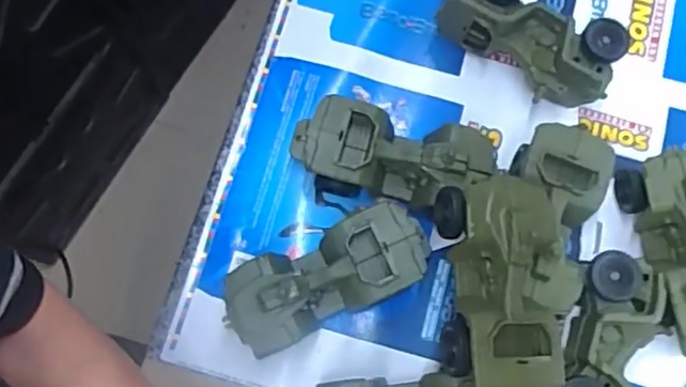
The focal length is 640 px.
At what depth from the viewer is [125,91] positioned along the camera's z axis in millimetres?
1198

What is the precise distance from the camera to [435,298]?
61.9 cm

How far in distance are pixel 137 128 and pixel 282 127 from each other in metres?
0.76

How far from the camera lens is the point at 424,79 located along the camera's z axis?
668 millimetres

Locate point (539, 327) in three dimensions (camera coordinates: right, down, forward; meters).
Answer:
(0.155, 0.106, 0.506)

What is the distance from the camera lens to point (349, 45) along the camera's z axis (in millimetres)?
678

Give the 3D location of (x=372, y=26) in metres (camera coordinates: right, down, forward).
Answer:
(0.031, -0.179, 0.683)

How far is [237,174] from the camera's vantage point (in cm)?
63.8

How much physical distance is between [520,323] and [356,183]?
0.613 feet

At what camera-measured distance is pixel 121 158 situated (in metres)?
1.35

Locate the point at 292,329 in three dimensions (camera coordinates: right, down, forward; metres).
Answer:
(-0.043, 0.115, 0.540)

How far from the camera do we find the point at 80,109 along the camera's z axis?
3.553 ft

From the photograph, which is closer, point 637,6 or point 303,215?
point 303,215

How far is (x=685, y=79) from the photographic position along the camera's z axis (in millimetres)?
683

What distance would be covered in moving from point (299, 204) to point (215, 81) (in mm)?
854

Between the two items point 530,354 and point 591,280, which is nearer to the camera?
point 530,354

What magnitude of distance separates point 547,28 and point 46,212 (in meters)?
0.86

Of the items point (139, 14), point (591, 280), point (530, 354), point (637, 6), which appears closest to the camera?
point (530, 354)

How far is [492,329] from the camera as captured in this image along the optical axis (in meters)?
0.49

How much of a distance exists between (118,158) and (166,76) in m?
0.21

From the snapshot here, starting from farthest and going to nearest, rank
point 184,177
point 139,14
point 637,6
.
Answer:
point 184,177, point 139,14, point 637,6

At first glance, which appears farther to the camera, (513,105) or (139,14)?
(139,14)

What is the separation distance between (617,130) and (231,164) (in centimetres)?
39.9
